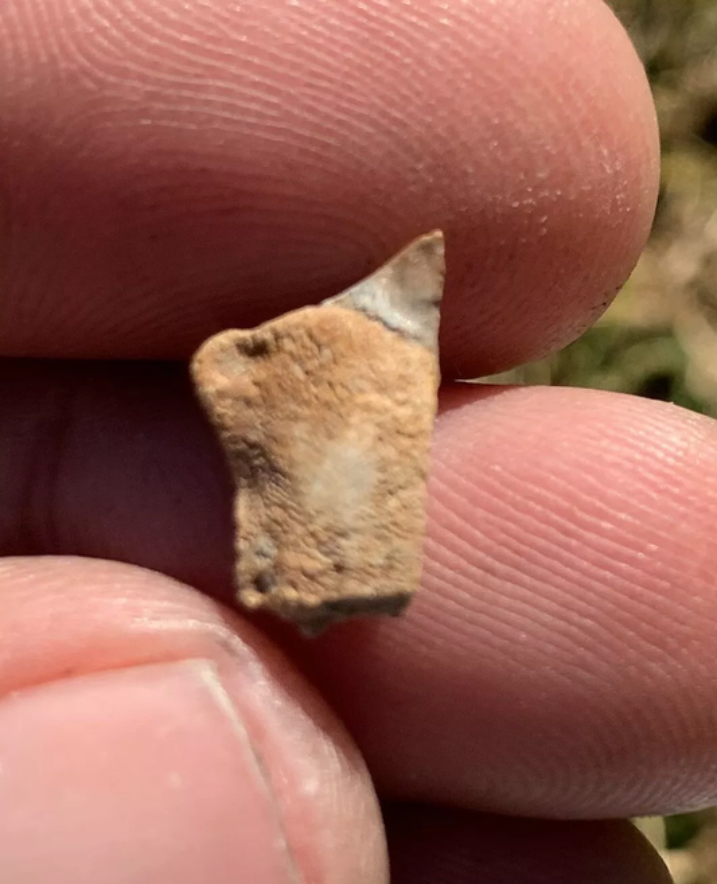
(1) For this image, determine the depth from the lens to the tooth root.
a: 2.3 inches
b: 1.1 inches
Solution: a: 2.3 inches
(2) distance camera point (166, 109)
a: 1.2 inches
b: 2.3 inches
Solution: b: 2.3 inches
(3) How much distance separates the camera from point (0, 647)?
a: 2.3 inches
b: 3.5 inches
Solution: a: 2.3 inches
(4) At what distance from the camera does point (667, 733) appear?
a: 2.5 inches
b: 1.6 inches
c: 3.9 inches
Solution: a: 2.5 inches
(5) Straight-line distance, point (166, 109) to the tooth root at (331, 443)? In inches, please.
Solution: 0.6 inches.
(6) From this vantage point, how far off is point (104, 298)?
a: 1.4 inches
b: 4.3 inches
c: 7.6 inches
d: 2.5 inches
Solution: d: 2.5 inches
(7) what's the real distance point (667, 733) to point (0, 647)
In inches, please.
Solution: 1.1 inches.
